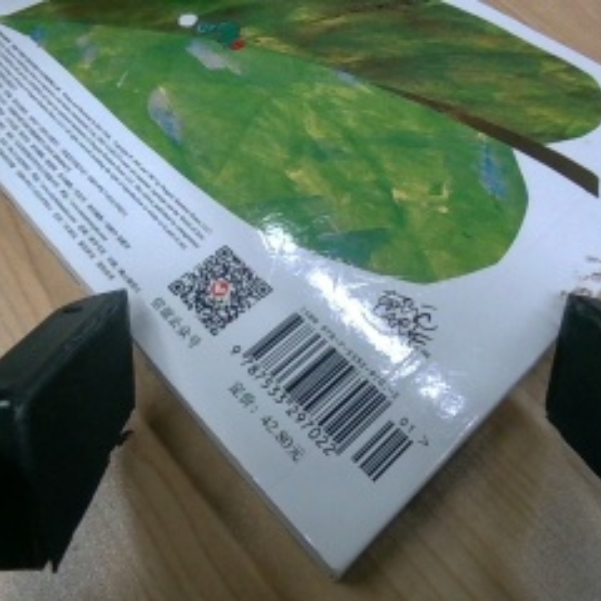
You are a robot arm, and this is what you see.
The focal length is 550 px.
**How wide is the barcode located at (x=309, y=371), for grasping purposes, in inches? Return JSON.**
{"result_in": 0.5}

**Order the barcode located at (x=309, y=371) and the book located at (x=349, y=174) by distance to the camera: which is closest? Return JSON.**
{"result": "barcode"}

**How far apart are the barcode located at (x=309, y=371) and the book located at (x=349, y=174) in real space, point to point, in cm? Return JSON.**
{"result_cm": 4.5}

